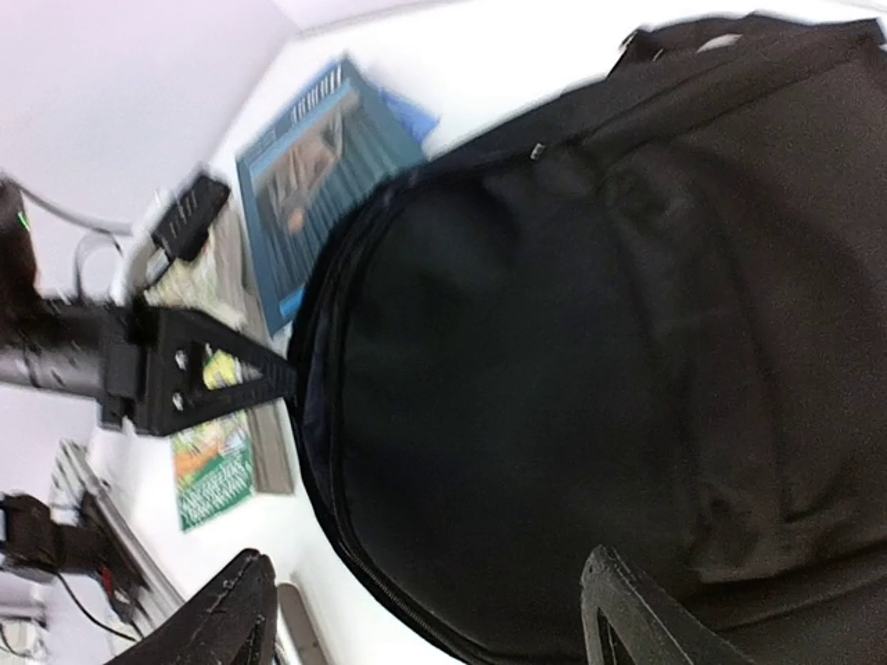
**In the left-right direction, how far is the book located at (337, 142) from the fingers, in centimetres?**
left: 8.6

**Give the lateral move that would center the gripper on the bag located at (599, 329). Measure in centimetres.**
right: 8.9

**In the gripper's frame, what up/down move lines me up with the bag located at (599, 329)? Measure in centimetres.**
down: 2.3

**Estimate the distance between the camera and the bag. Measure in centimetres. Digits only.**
25.3

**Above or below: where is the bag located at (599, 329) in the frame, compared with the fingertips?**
above

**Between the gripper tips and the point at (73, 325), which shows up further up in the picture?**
the point at (73, 325)

